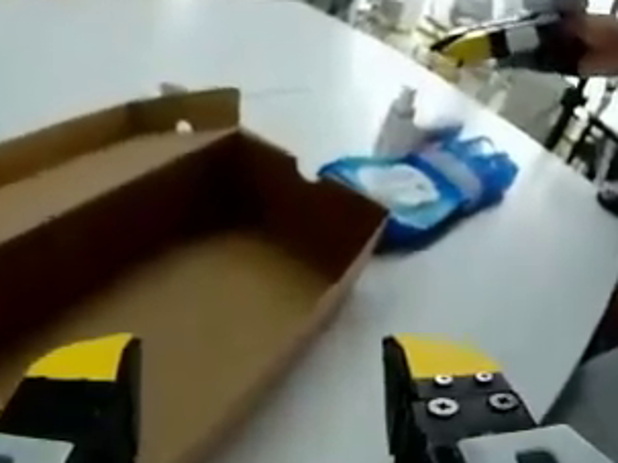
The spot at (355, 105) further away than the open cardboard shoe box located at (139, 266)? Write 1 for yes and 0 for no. 1
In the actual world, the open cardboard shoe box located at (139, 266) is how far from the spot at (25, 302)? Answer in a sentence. The actual distance between the open cardboard shoe box located at (139, 266) and the spot at (25, 302) is close to 106 millimeters.
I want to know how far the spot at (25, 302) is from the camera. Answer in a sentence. The distance from the camera to the spot at (25, 302) is 237 millimeters.
